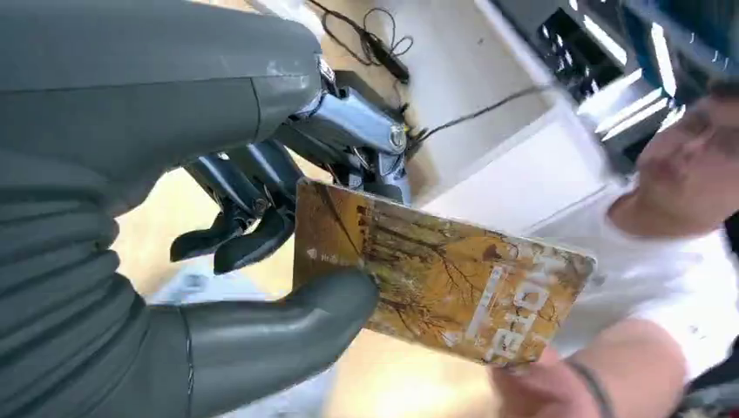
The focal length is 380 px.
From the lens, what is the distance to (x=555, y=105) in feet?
1.425

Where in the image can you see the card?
(444, 283)

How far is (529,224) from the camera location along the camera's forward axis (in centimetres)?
59.3
